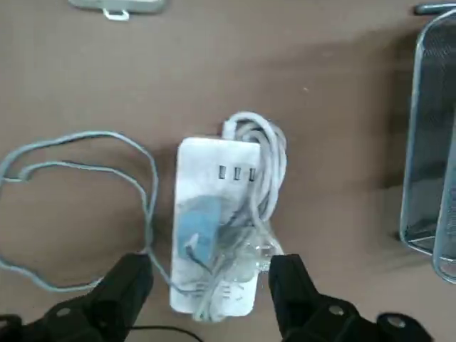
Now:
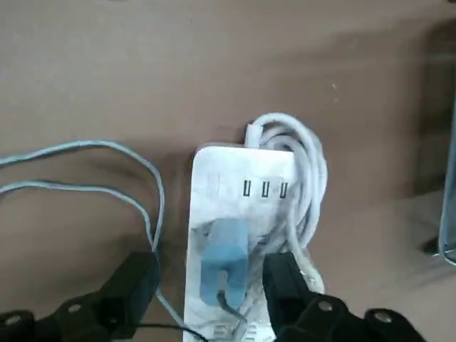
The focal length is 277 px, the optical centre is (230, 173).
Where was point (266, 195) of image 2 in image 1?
[237, 178]
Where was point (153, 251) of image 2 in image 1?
[148, 220]
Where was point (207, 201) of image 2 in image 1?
[190, 182]
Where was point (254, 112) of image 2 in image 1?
[232, 110]
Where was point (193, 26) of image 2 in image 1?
[182, 41]
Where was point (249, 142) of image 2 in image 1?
[224, 135]
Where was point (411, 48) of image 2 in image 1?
[378, 56]
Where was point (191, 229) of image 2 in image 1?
[177, 204]
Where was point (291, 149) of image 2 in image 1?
[259, 141]
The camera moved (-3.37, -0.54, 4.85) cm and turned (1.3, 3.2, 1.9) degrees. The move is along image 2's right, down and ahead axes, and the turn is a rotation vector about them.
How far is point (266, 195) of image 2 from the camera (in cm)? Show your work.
Match in image 1: (237, 178)
Lens distortion: small
Corrected for the turn = (237, 178) rotated by (-1.3, -3.2, -1.9) degrees = (222, 184)
Shift in x = 222 - 266 = -44 px
Pixels from centre = 222 - 230 = -8 px
Depth = (focal length * move right - pixels from centre * move ahead) / shift = (277 * (-3.37) - (-8) * 4.85) / (-44) = (-933.49 - (-38.8)) / (-44) = -894.69 / (-44) = 20.3 cm
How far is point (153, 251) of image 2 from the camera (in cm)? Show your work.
Match in image 1: (148, 220)
Lens distortion: small
Corrected for the turn = (148, 220) rotated by (-1.3, -3.2, -1.9) degrees = (132, 230)
Shift in x = 132 - 153 = -21 px
Pixels from centre = 132 - 230 = -98 px
Depth = (focal length * move right - pixels from centre * move ahead) / shift = (277 * (-3.37) - (-98) * 4.85) / (-21) = (-933.49 - (-475.3)) / (-21) = -458.19 / (-21) = 21.8 cm
